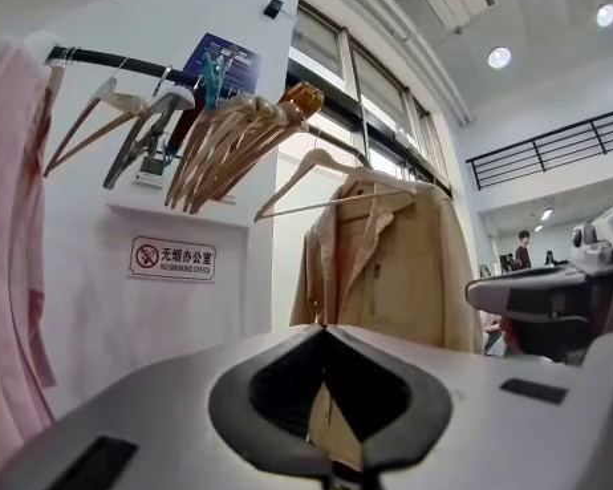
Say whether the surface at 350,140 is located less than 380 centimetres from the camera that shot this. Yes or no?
yes
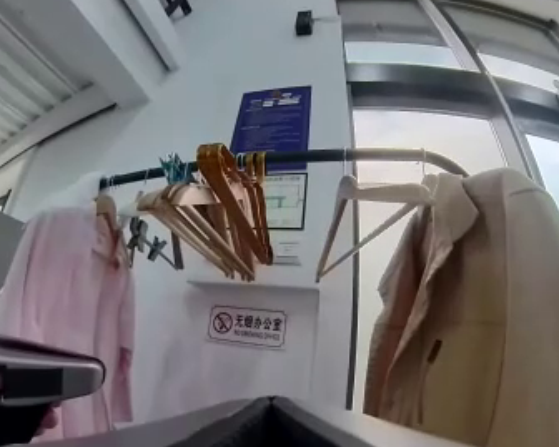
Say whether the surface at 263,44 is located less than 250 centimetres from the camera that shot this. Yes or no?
yes
